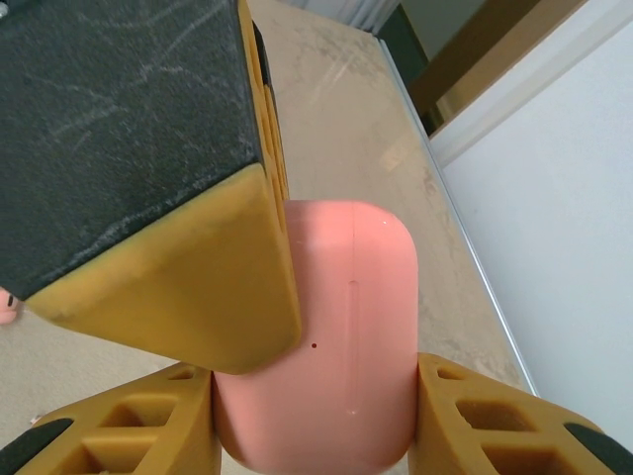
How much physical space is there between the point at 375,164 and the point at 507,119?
24.5cm

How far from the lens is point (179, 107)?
2.04 inches

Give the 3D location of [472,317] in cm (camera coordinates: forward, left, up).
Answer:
(49.1, -20.0, -10.4)

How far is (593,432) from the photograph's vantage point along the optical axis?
0.199 feet

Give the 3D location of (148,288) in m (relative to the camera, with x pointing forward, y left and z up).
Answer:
(0.056, 0.024, -0.008)

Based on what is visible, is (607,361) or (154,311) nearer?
(154,311)

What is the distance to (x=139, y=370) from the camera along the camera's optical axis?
283 millimetres

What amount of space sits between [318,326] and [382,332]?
0.042ft

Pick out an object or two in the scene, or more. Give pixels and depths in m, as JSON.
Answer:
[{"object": "case", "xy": [346, 328], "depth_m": 0.077}]

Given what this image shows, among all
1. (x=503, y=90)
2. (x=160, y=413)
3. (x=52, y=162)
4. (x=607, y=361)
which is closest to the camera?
(x=52, y=162)

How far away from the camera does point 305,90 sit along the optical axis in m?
0.534

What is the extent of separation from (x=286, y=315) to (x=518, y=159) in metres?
0.624

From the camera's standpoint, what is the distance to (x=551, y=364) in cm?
55.0

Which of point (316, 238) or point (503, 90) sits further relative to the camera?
point (503, 90)

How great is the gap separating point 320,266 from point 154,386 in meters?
0.040

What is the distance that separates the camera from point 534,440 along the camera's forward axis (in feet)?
0.193

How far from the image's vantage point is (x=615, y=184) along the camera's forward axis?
48.4cm

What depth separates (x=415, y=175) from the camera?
1.872ft
